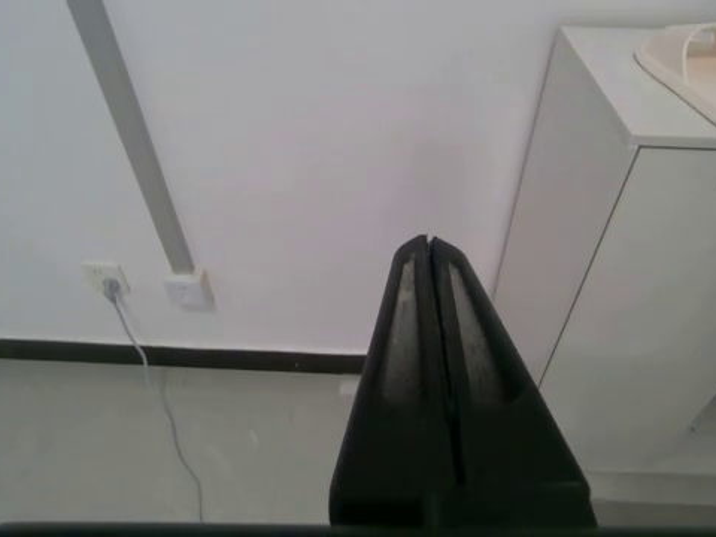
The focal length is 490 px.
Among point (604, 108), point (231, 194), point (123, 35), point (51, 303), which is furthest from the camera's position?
point (51, 303)

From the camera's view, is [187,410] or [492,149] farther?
[187,410]

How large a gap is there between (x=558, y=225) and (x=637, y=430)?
16.23 inches

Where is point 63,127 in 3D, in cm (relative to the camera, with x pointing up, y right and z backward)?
(21.3, -44.4, -76.0)

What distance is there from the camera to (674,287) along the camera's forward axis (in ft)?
1.673

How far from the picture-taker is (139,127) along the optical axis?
74.5cm

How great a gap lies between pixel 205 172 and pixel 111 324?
487 millimetres

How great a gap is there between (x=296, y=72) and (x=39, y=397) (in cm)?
94.7

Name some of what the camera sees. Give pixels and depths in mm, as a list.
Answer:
- cabinet (660,299): 524 mm

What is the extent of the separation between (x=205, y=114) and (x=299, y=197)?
19.0cm

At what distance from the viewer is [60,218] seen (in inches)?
34.85

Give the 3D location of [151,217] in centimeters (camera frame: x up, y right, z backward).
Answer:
(8.6, -34.6, -83.9)

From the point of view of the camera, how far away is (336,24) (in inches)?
24.99

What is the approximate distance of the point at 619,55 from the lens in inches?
20.51

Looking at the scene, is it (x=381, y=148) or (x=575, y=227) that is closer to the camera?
(x=575, y=227)

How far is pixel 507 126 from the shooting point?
0.707 m

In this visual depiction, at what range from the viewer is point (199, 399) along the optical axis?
111.0 cm

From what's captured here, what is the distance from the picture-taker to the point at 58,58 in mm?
690
